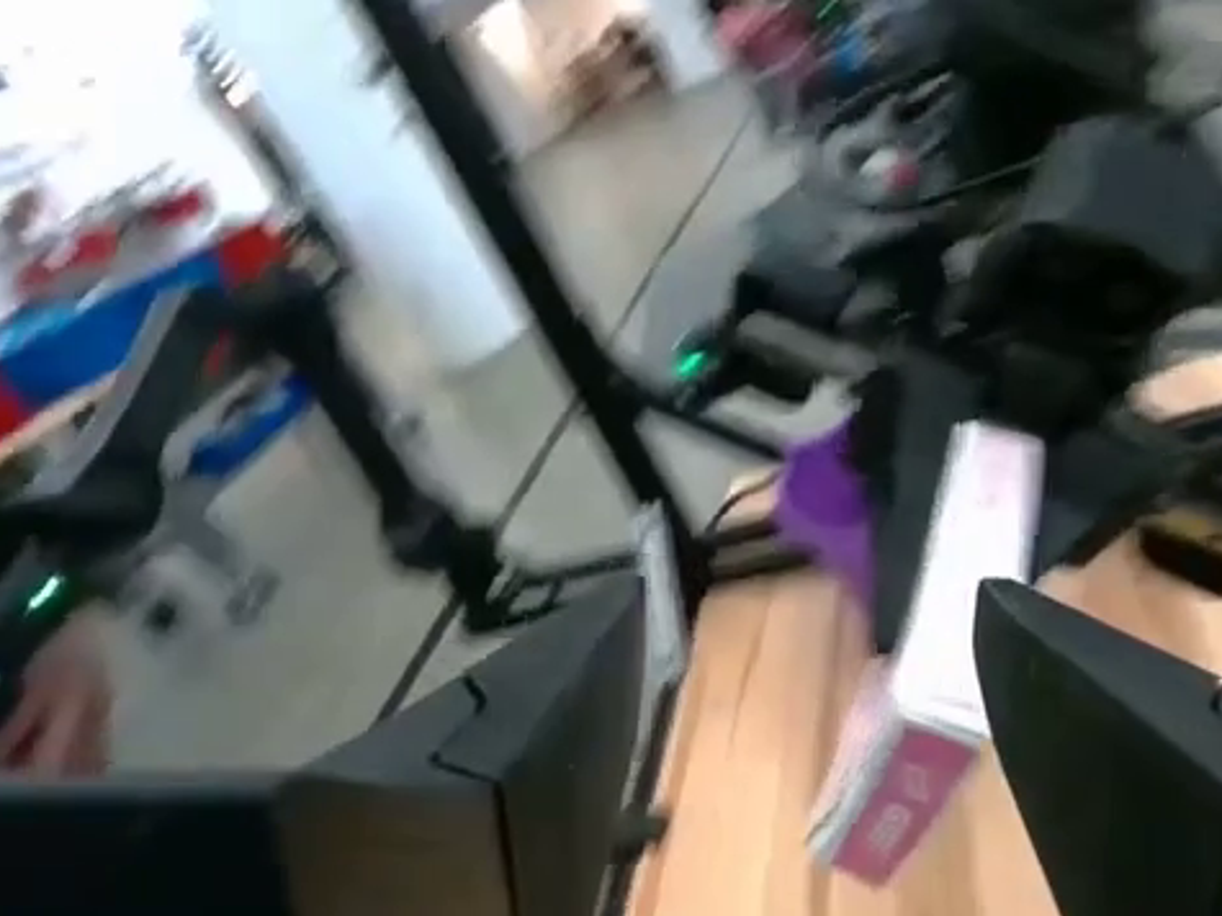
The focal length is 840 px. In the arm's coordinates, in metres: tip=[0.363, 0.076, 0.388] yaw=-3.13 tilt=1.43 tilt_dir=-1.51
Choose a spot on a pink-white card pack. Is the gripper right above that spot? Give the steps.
Pink-white card pack: pixel (914, 737)
Where the gripper would land: below the picture
Offset right in the picture ≈ 0.002 m
Offset up in the picture ≈ 0.020 m
Picture right, in the arm's axes = (cos(yaw), sin(yaw)) = (cos(-3.13), sin(-3.13)) = (-1.000, -0.012)
Picture up, in the arm's axes = (-sin(yaw), cos(yaw)) = (0.012, -1.000)
Move = offset right · picture right + offset up · picture up = 0.002 · (-1.000, -0.012) + 0.020 · (0.012, -1.000) = (-0.002, -0.020) m
New position = tip + move = (0.363, 0.076) + (-0.002, -0.020) = (0.361, 0.056) m
Length of the move = √((-0.002)² + (-0.020)²) = 0.02010 m
Lined up (within 0.02 m)? 0.02010 ≥ 0.02, so no
